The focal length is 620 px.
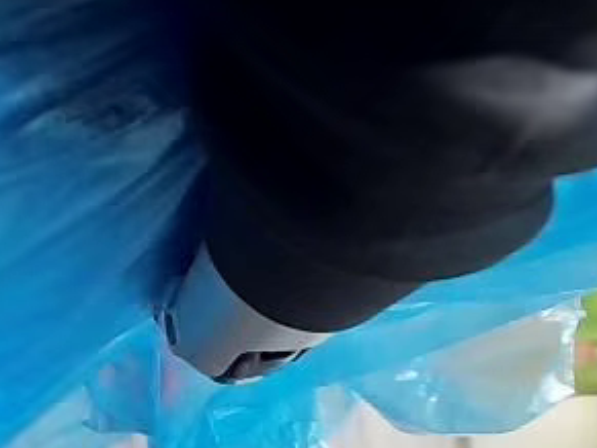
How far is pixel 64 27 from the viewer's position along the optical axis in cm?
7.7

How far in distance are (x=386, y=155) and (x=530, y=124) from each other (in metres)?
0.01

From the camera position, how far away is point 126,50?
0.263ft

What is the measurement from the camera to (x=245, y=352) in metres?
0.10

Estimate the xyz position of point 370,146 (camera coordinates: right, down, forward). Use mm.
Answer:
(7, -8, 64)

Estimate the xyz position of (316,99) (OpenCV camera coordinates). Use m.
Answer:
(0.002, -0.012, 0.063)

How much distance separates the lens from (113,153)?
0.09 metres

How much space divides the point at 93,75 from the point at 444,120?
0.05m

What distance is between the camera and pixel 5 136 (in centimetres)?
8.4

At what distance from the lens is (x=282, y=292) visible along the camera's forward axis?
0.286ft

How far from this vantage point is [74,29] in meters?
0.08

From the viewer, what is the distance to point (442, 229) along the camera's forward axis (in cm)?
7.7

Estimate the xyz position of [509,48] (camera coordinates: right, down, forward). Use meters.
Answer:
(0.017, -0.015, 0.056)

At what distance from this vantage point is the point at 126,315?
107 mm
